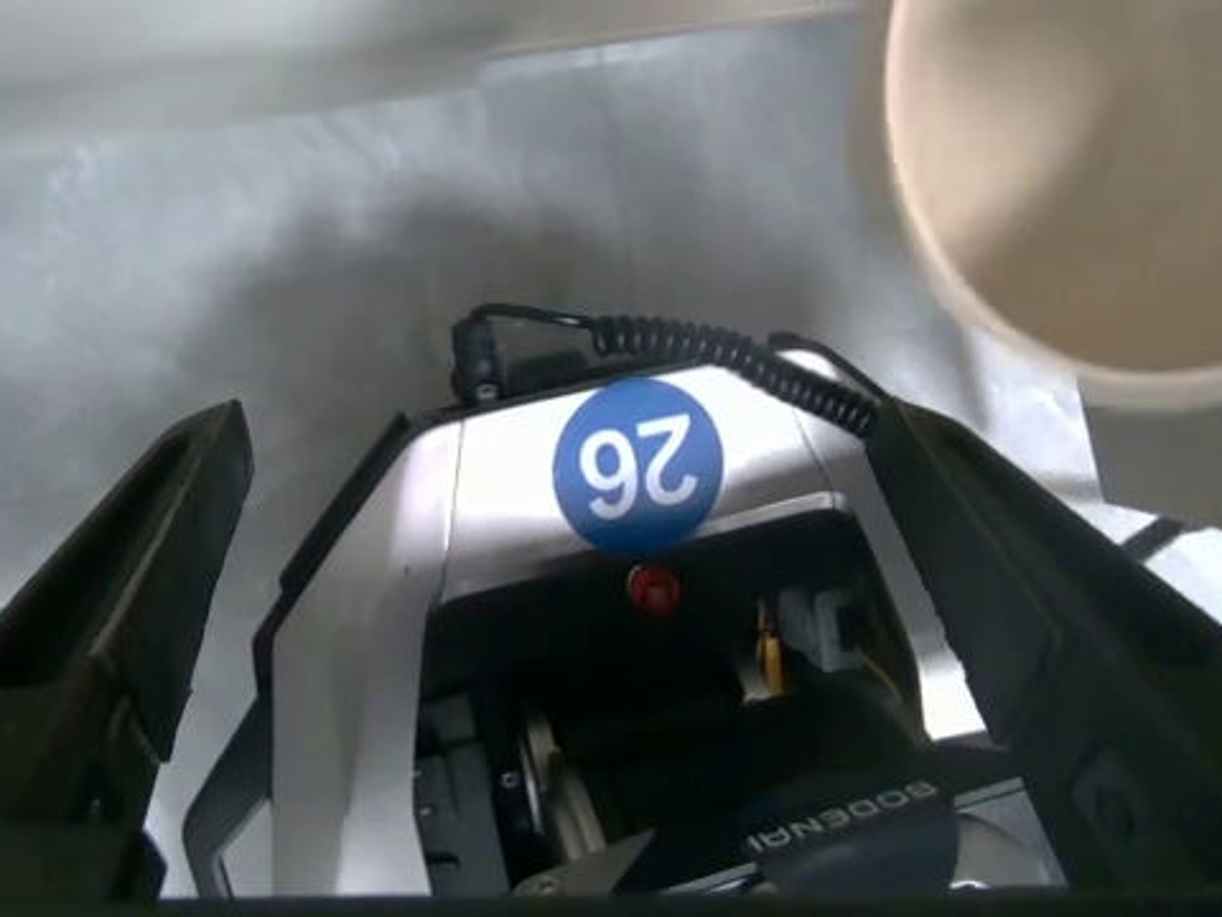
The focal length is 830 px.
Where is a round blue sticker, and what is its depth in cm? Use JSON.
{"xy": [640, 444], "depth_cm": 45.5}
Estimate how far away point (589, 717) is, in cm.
52.2
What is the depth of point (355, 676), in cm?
45.3
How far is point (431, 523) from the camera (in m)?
0.442
